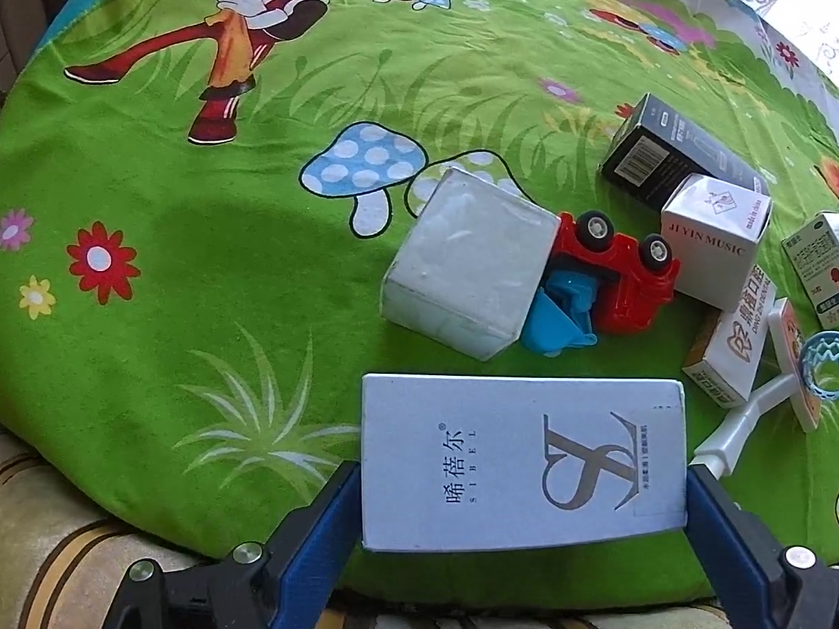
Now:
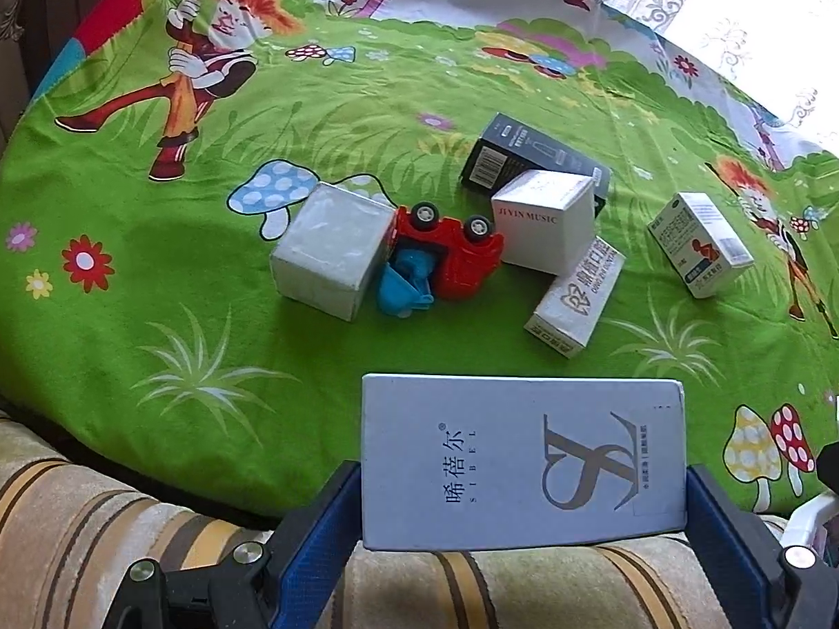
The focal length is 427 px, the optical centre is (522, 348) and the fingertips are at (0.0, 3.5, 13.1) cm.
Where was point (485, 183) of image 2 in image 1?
[633, 179]
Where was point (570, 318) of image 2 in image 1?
[734, 365]
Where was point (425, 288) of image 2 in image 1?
[586, 324]
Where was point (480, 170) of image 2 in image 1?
[631, 163]
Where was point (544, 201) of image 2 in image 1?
[729, 225]
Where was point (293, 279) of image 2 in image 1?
[417, 309]
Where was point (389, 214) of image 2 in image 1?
[553, 225]
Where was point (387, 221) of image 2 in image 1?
[551, 234]
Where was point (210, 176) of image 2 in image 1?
[273, 140]
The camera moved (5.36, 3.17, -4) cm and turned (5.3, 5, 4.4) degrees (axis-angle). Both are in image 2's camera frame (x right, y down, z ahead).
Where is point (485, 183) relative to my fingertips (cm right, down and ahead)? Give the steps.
Match in image 1: (633, 179)
Lens distortion: too large to triangulate
Depth ~ 24.4 cm
Right of the camera ~ -2.2 cm
Down from the camera ~ -10.0 cm
Offset = (right, down, depth) - fingertips = (-2.2, -10.0, 24.4) - (0.0, 3.5, 13.1) = (-2.2, -13.5, 11.3) cm
Would the fingertips close on that exact spot? no
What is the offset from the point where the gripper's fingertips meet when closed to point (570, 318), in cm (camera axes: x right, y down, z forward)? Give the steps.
Match in image 1: (734, 365)
Lens distortion: too large to triangulate
Depth ~ 21.5 cm
Right of the camera = (x - centre x) * depth / focal length = (570 - 522) * 21.5 / 427 = 2.4 cm
Down from the camera = (y - centre y) * depth / focal length = (318 - 348) * 21.5 / 427 = -1.5 cm
Offset = (right, down, depth) - fingertips = (2.4, -1.5, 21.5) - (0.0, 3.5, 13.1) = (2.4, -5.0, 8.4) cm
Would the fingertips close on that exact spot? no
